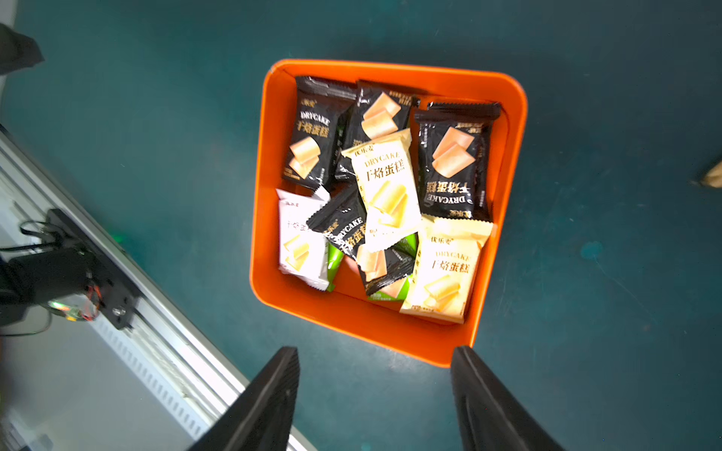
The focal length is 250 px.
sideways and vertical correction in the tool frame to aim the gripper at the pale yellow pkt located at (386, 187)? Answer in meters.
Right: 0.011m; up: 0.026m.
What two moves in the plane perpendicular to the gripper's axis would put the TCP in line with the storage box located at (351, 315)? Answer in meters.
Left: 0.016m; down: 0.080m.
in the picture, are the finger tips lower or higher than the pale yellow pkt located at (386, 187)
Lower.
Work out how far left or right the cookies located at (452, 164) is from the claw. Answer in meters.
Right: 0.060m.
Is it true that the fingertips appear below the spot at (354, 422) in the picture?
No.
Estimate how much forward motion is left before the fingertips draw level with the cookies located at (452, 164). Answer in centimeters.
12.4cm.
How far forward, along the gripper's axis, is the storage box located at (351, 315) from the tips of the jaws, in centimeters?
10.2cm.
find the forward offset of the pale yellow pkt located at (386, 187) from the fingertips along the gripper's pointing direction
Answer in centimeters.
11.6cm.
